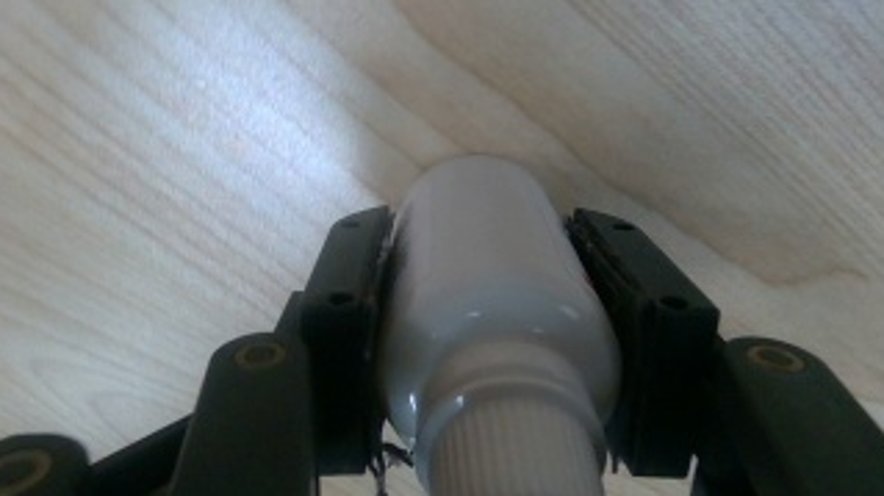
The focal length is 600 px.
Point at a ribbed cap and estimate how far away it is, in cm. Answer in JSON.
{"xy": [516, 491], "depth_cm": 5.7}
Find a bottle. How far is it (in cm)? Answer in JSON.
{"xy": [500, 356], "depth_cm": 6.9}
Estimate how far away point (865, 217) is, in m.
0.117
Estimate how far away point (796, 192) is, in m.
0.116
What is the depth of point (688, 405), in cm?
7.6
